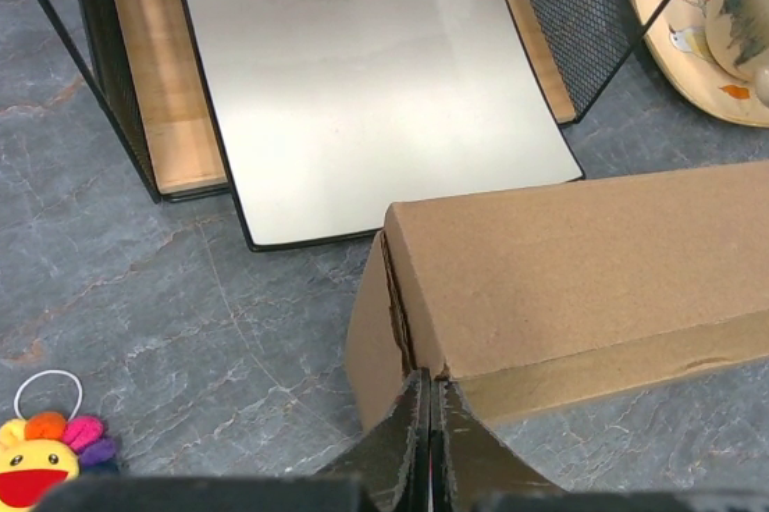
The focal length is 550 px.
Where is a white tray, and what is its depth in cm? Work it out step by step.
Location: (373, 106)
Edges: (217, 123), (520, 44)
Apparent size = sqrt((520 - 217)^2 + (123 - 44)^2) = 313 px
Physical size: about 21.1 cm
Depth = focal length * physical size / apparent size = 550 * 21.1 / 313 = 37.1 cm
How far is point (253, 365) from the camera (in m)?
0.316
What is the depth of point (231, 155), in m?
0.312
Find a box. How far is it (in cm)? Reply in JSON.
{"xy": [638, 277], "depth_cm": 16.0}
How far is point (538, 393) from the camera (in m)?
0.155
